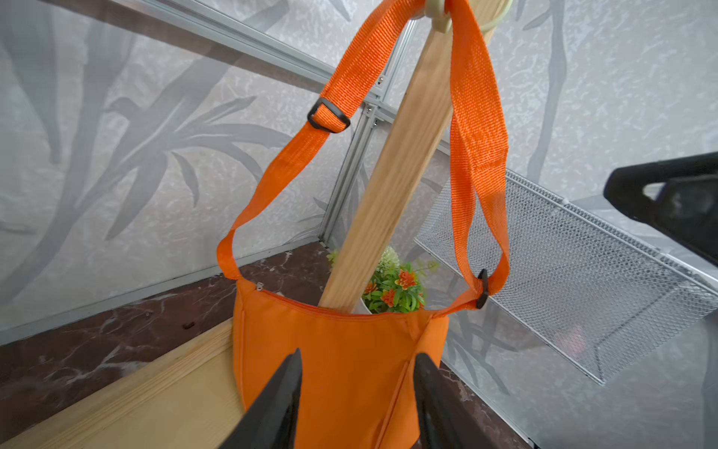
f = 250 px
Q: Find the distance between the orange bag seen at (x=338, y=373) and the camera. Use centimeters.
A: 27 centimetres.
Q: Depth reading at the green hook seen at (x=438, y=15) in centimeters?
A: 16 centimetres.
Q: Tell me: the point at (x=373, y=300) or the point at (x=275, y=366), which is nearer the camera?
A: The point at (x=275, y=366).
Q: Would the point at (x=296, y=333) be farther from the viewpoint than the point at (x=321, y=26)? Reply YES or NO.
A: NO.
Q: What's the distance to the point at (x=373, y=410) from the camera position in centimeters?
A: 23 centimetres.
Q: Is the point at (x=643, y=327) nearer to the camera than the point at (x=287, y=243), or the other way round?
A: The point at (x=643, y=327).
Q: I'm wondering how far the point at (x=296, y=333) is from the orange bag seen at (x=338, y=373). Use centimeters.
A: 9 centimetres.
